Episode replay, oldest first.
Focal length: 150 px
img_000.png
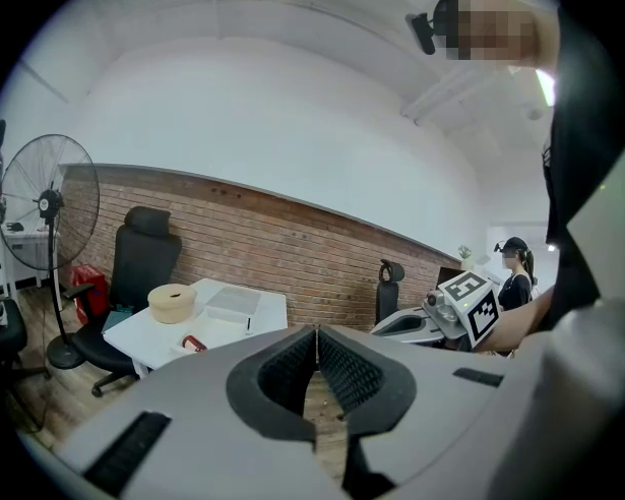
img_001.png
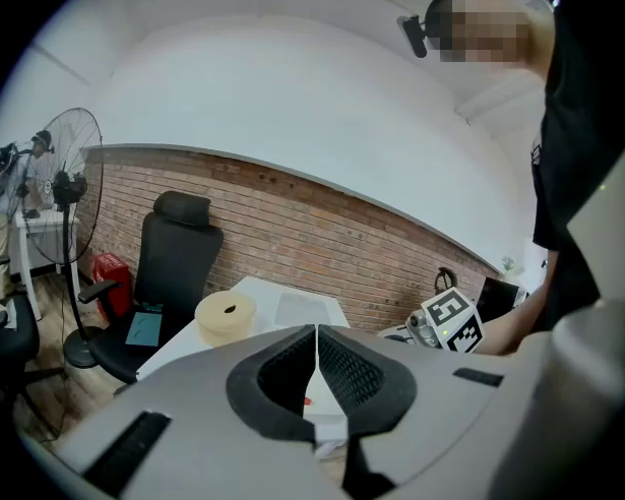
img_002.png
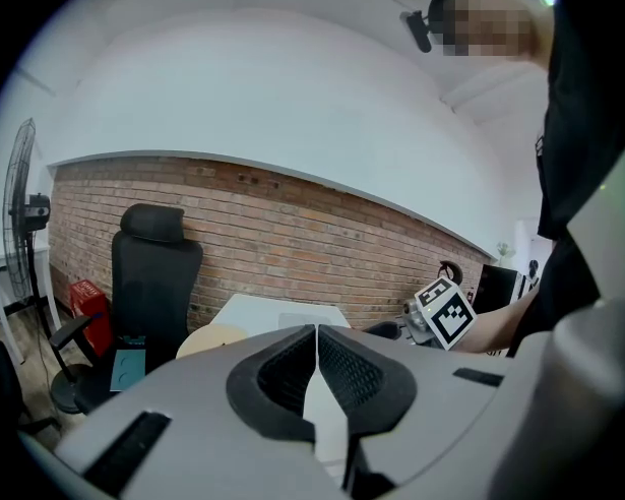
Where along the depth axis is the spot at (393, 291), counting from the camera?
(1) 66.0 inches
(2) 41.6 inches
(2) 41.6 inches
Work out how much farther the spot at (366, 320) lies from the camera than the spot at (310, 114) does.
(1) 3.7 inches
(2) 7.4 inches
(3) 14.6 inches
(3) 14.6 inches
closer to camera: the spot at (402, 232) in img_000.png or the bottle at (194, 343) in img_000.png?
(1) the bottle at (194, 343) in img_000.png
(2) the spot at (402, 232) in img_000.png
(1) the bottle at (194, 343) in img_000.png
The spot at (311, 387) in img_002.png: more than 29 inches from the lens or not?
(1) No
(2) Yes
(1) No
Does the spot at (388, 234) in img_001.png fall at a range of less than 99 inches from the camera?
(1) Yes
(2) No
(1) Yes
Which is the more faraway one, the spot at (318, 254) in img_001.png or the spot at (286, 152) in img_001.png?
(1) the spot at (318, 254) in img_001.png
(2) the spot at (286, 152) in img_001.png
(1) the spot at (318, 254) in img_001.png
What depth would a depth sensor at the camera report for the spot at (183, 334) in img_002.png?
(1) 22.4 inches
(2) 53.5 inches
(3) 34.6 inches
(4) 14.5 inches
(1) 22.4 inches
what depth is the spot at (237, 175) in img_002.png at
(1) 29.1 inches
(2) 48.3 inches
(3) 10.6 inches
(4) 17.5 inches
(1) 29.1 inches
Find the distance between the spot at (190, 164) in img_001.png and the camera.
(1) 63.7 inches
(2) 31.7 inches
(2) 31.7 inches
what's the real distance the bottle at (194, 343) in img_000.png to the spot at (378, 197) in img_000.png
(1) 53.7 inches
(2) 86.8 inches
(1) 53.7 inches
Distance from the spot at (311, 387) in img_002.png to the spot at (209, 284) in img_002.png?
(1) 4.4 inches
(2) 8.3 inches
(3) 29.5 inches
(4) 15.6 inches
(3) 29.5 inches
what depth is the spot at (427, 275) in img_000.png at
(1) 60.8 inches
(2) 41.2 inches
(1) 60.8 inches
